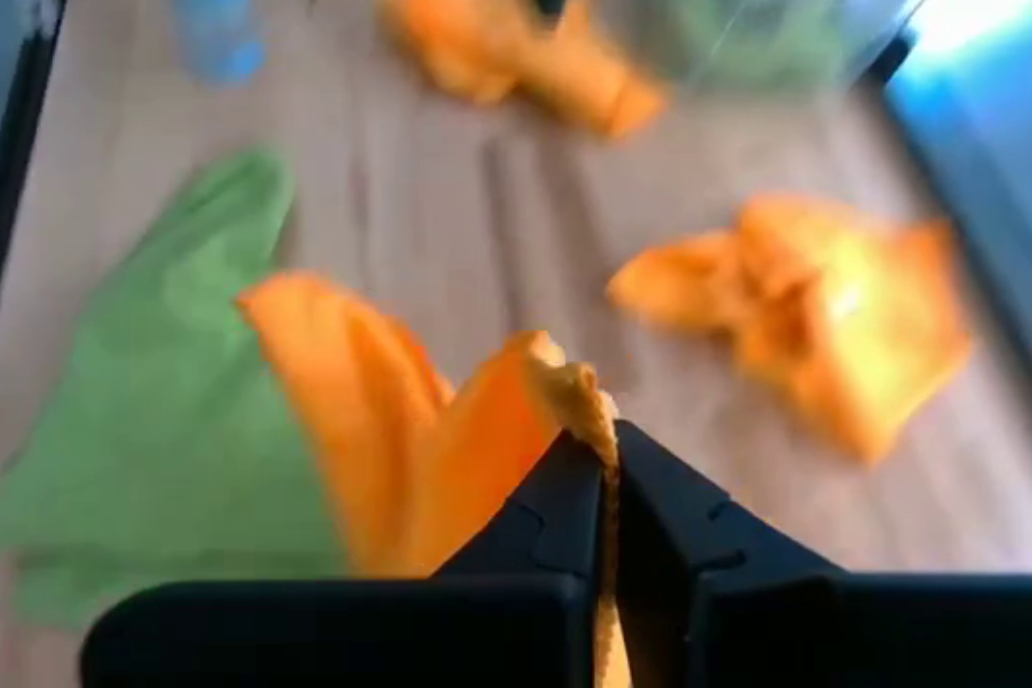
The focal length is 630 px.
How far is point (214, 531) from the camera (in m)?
0.34
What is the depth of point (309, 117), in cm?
50.1
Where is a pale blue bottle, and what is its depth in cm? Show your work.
Position in the image: (216, 65)
Edge pixels: (181, 41), (256, 22)
Apparent span = √((256 − 181)² + (41 − 22)²) = 77 px
Real span ≈ 5.7 cm
Depth = focal length × real span / apparent span = 630 × 5.7 / 77 = 46.6 cm
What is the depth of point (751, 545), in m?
0.06
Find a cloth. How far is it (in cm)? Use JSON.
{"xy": [826, 292], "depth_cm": 45.7}
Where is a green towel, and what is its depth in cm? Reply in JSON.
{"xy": [160, 490], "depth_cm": 33.7}
